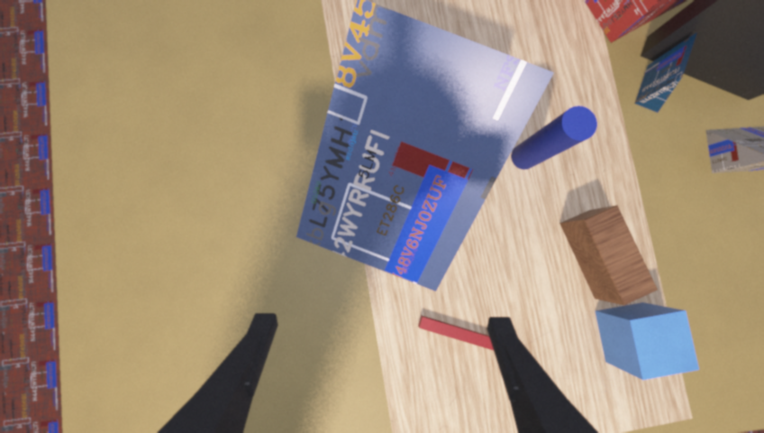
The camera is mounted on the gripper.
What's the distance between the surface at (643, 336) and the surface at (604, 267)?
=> ~2 inches.
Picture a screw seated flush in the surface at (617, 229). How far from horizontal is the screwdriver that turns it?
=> ~90 deg.
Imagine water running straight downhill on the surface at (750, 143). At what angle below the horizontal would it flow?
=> ~53 deg.
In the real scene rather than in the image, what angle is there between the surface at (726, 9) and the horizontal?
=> ~90 deg.
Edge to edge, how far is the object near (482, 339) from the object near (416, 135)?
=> ~1 inch.
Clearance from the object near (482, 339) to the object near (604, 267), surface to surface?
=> ~3 inches.
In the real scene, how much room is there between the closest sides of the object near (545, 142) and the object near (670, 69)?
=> ~4 inches.
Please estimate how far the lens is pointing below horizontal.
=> ~85 deg.
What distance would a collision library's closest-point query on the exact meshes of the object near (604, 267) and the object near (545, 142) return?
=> ~2 inches.
